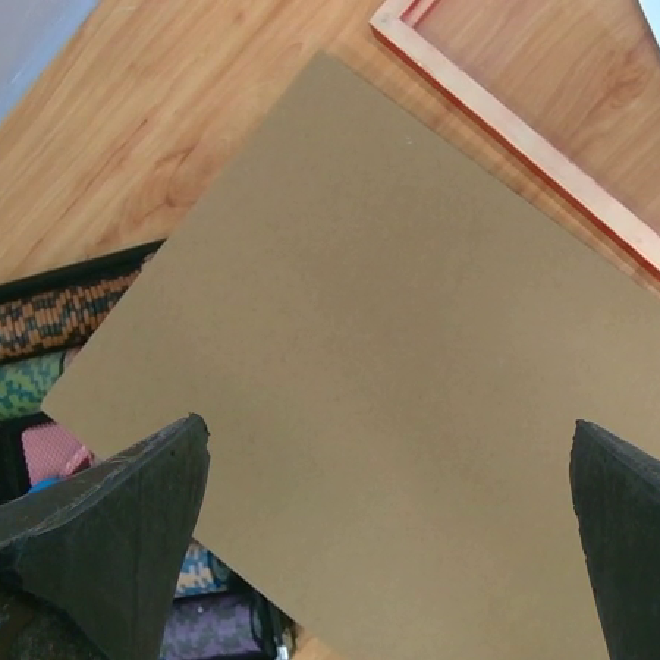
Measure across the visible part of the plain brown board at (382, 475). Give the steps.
Physical size ≈ 30.1 cm
Edge pixels: (279, 605), (572, 239)
Size in pixels = √((572 - 279)² + (605 - 239)²) = 469 px
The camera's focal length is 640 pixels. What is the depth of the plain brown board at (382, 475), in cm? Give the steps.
Distance from the camera = focal length · physical size / size in pixels = 640 · 30.1 / 469 = 41.1 cm
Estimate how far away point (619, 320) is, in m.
0.40
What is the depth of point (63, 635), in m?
0.09
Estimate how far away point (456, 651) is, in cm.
39.9
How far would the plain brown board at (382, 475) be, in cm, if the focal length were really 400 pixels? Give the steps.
Distance from the camera = focal length · physical size / size in pixels = 400 · 30.1 / 469 = 25.7 cm
